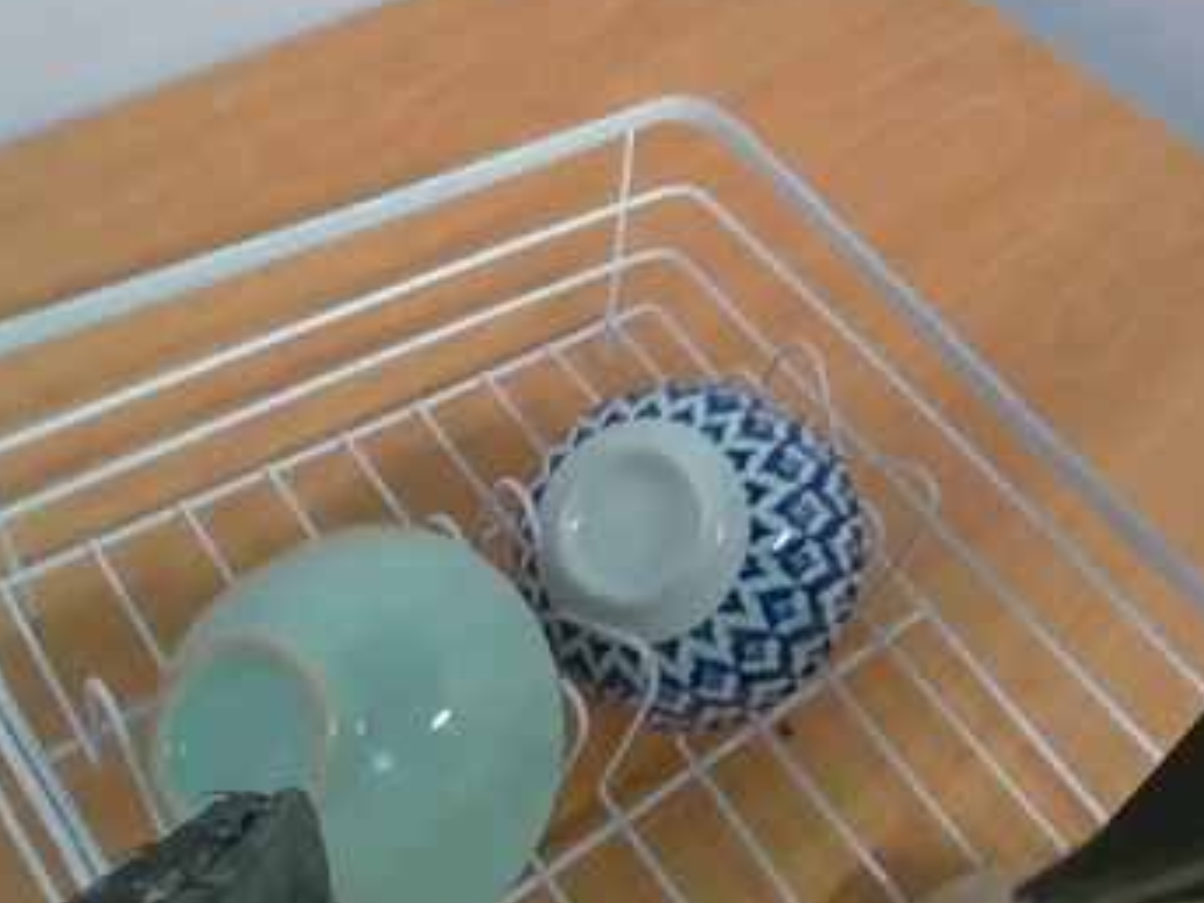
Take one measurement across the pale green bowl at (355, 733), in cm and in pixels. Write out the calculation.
Physical size ≈ 10.8 cm
Edges: (213, 603), (536, 849)
Size in pixels = √((536 - 213)² + (849 - 603)²) = 406 px
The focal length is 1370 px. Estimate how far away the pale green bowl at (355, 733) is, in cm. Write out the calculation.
Depth = focal length × physical size / size in pixels = 1370 × 10.8 / 406 = 36.4 cm
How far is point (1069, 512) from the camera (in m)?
0.577
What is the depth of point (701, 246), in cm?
63.1
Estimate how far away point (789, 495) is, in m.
0.418
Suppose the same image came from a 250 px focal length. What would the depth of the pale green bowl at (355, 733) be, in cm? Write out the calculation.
Depth = focal length × physical size / size in pixels = 250 × 10.8 / 406 = 6.7 cm
